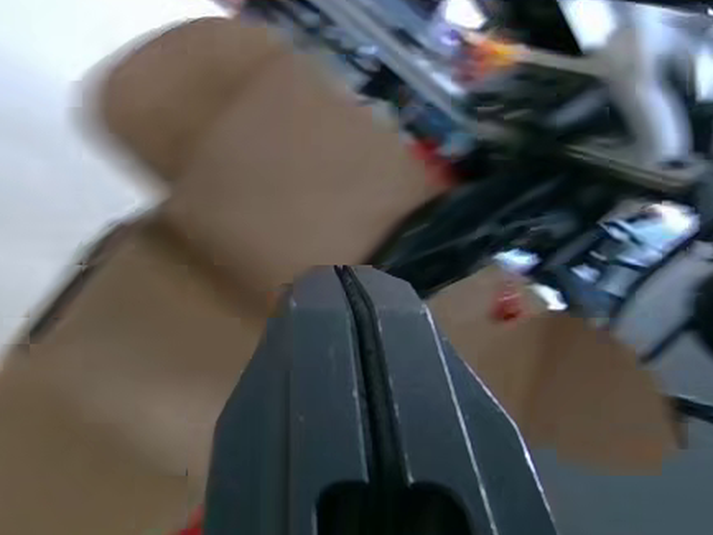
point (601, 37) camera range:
6.7 in
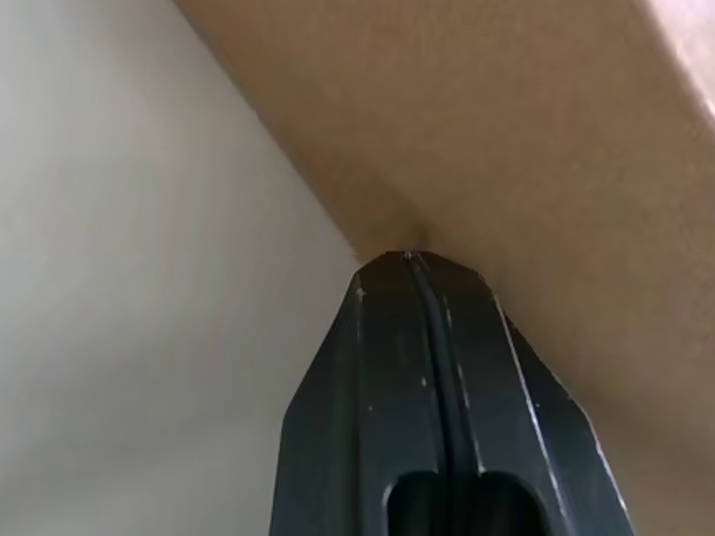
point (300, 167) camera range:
4.1 in
